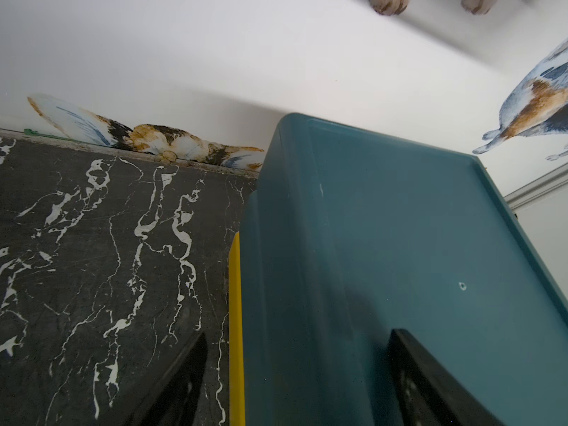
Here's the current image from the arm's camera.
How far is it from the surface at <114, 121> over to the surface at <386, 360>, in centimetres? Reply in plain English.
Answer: Straight-line distance, the surface at <114, 121> to the surface at <386, 360>: 39.1 centimetres.
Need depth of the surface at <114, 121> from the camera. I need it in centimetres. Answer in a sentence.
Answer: The surface at <114, 121> is at a depth of 32.8 centimetres.
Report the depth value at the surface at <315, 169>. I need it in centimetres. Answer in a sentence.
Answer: Along the camera's viewing axis, the surface at <315, 169> is 12.4 centimetres out.
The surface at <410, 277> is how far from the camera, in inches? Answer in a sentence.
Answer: Along the camera's viewing axis, the surface at <410, 277> is 4.4 inches out.
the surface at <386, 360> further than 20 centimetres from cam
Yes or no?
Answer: No
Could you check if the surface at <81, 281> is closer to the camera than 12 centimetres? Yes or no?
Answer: No
